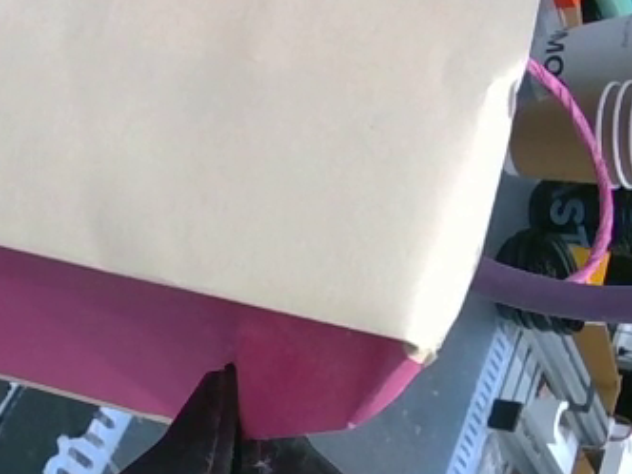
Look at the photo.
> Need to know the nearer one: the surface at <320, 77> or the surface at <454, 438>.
surface at <320, 77>
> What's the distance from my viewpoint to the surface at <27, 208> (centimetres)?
11.3
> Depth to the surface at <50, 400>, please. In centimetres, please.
36.4
